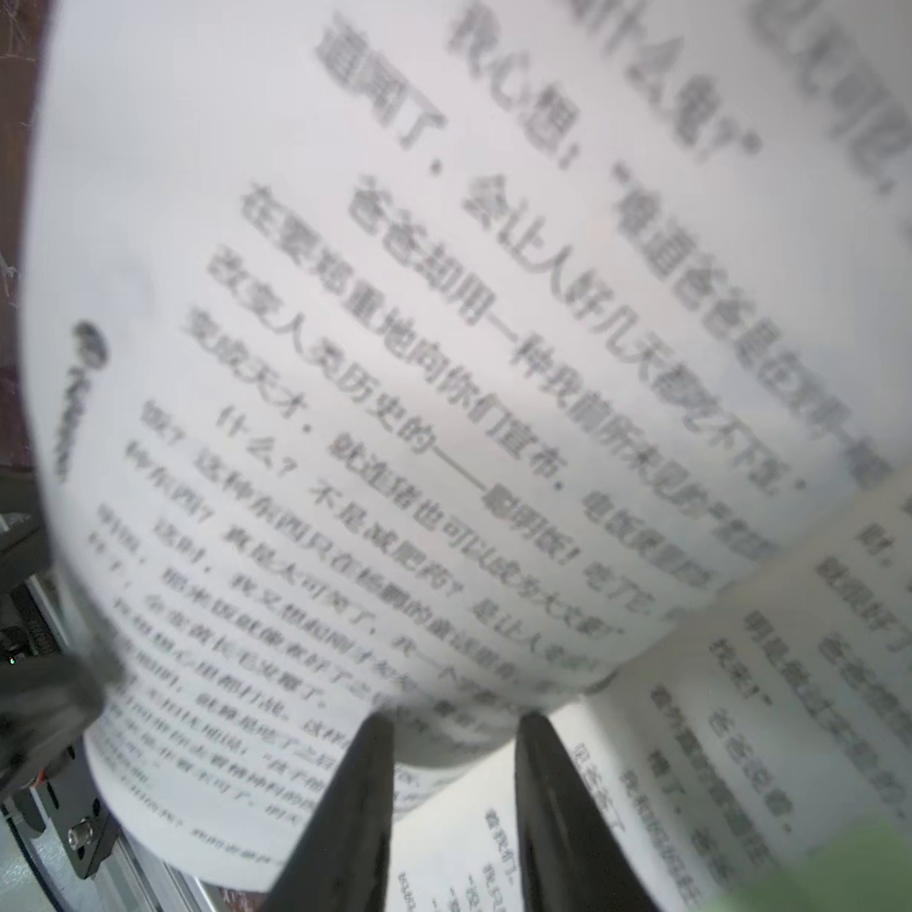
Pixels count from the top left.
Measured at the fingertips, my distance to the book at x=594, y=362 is 2.9 in.
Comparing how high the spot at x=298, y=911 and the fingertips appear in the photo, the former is lower.
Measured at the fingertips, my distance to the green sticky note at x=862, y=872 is 2.9 in.
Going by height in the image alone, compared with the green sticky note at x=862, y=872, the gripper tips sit higher.
